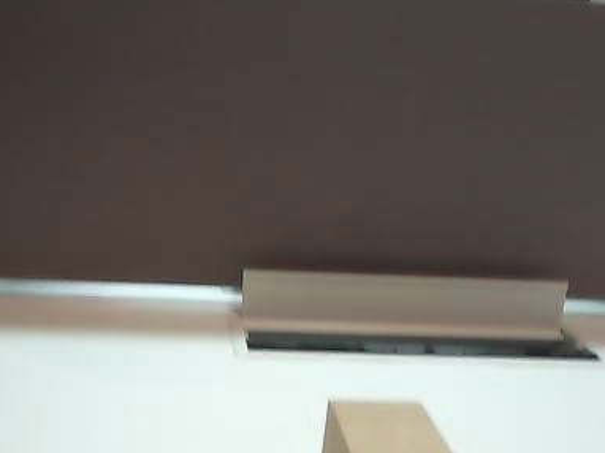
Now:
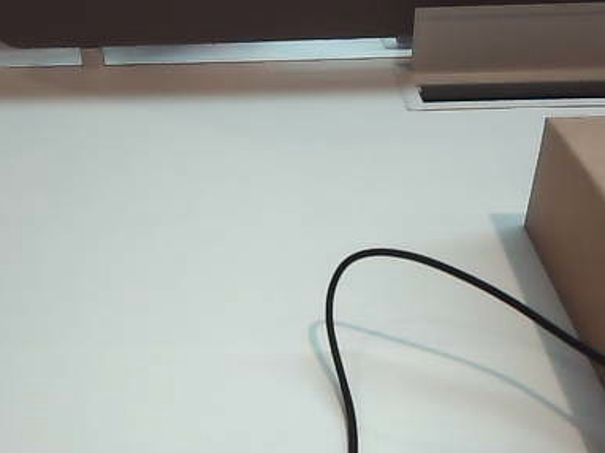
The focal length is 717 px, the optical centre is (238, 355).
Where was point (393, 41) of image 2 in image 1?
[226, 288]
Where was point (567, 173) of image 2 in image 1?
[341, 451]
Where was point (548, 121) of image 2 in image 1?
[330, 403]
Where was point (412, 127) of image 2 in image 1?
[235, 374]
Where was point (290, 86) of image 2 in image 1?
[137, 325]
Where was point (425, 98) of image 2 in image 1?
[249, 346]
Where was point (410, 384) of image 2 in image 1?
out of view
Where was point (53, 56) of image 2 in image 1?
out of view
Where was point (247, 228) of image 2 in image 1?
out of view
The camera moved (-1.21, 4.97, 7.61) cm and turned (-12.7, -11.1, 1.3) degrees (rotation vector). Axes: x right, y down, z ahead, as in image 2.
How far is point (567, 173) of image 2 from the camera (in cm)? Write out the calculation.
Same point in image 1: (341, 451)
Lens distortion: small
With the camera's turn undone = (341, 451) rotated by (12.7, 11.1, -1.3) degrees = (489, 288)
Shift in y = 288 - 173 = 115 px
Pixels from centre = 288 - 355 = -67 px
Depth = (focal length · move down - pixels from centre · move ahead) / shift = (717 · 4.97 - (-67) · 7.61) / 115 = (3563.49 - (-509.87)) / 115 = 4073.36 / 115 = 35.4 cm
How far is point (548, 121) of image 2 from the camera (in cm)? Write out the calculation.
Same point in image 1: (330, 403)
Lens distortion: small
With the camera's turn undone = (330, 403) rotated by (12.7, 11.1, -1.3) degrees = (478, 237)
Shift in y = 237 - 121 = 116 px
Pixels from centre = 237 - 355 = -118 px
Depth = (focal length · move down - pixels from centre · move ahead) / shift = (717 · 4.97 - (-118) · 7.61) / 116 = (3563.49 - (-897.98)) / 116 = 4461.47 / 116 = 38.5 cm
